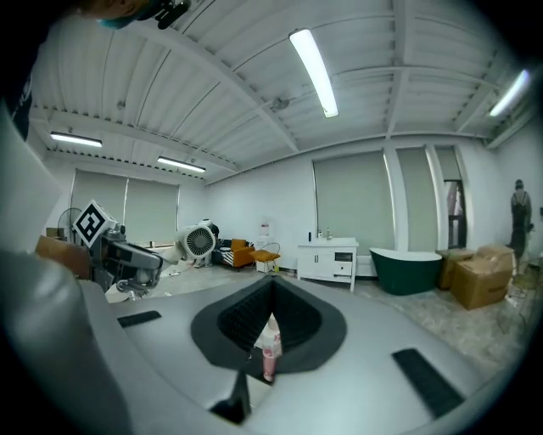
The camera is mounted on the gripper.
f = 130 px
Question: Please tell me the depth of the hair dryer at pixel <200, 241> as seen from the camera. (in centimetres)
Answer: Looks like 25cm.

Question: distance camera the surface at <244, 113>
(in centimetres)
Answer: It's roughly 169cm from the lens.

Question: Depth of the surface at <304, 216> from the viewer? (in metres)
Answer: Depth: 2.68m.

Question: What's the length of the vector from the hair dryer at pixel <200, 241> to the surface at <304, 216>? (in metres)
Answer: roughly 2.57m

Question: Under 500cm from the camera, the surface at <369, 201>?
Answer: yep

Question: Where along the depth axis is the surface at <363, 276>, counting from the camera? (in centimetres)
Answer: Its depth is about 198cm.

